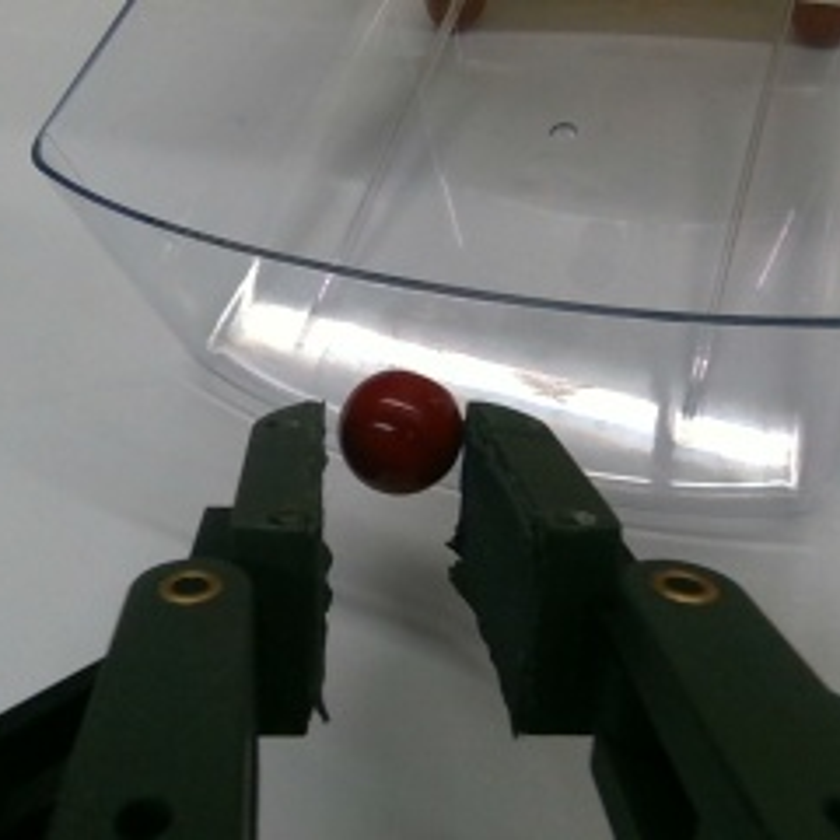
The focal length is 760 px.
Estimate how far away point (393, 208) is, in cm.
18.1
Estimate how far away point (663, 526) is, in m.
0.12
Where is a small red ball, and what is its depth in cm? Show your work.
Location: (400, 432)
Opposite edges: (402, 372), (402, 495)
Apparent size = 495 - 372 = 123 px
Physical size: about 1.5 cm
Depth = focal length * physical size / apparent size = 760 * 1.5 / 123 = 9.3 cm
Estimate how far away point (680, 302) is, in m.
0.15
